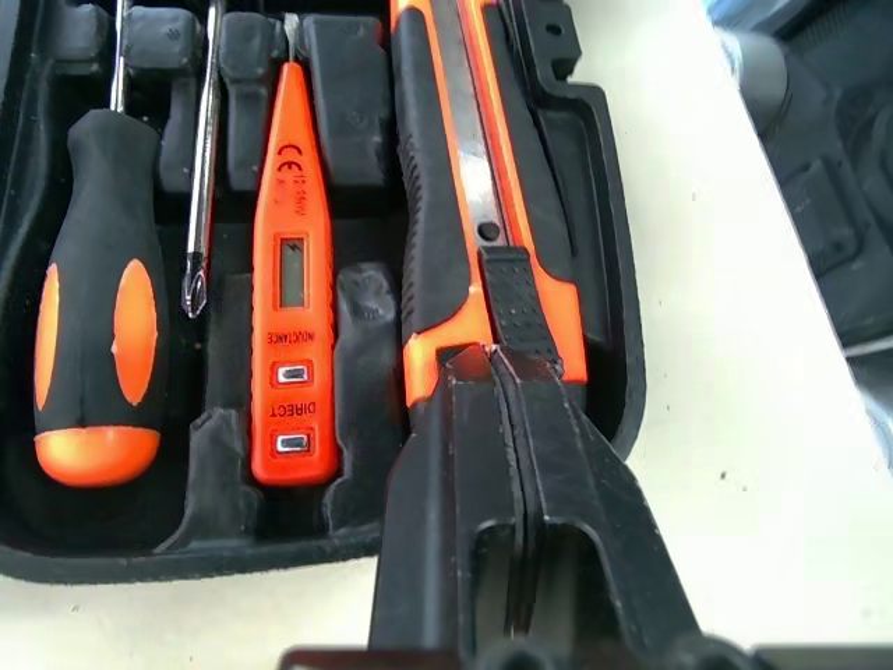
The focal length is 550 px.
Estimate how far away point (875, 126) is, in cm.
28.4
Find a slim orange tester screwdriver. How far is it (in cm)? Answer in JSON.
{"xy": [289, 285], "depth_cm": 12.0}
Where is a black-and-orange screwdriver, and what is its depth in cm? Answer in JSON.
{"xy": [95, 358], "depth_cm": 10.7}
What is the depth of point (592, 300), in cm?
12.6
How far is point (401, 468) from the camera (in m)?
0.067
